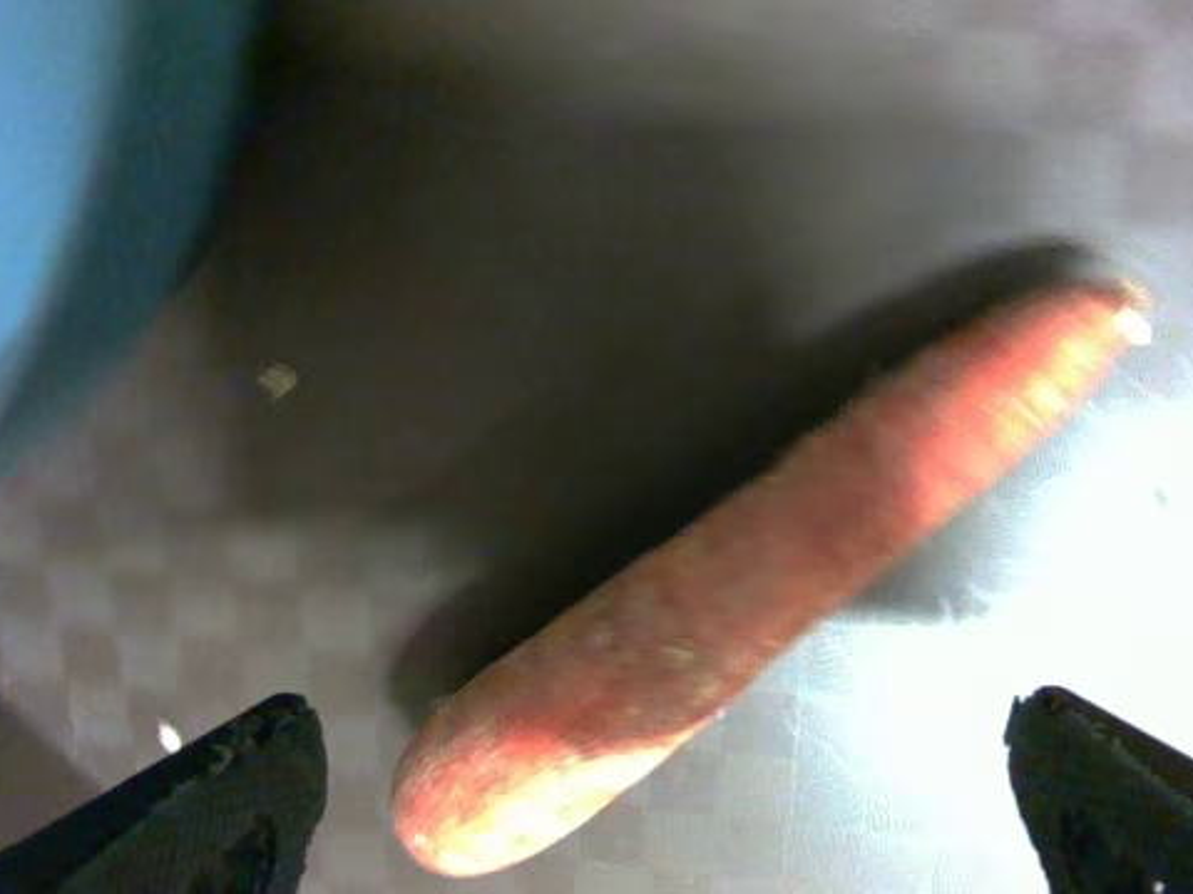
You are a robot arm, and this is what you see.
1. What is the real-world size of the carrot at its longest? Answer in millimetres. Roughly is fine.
130
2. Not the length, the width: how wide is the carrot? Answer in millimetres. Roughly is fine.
21
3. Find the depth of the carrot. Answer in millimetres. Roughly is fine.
110
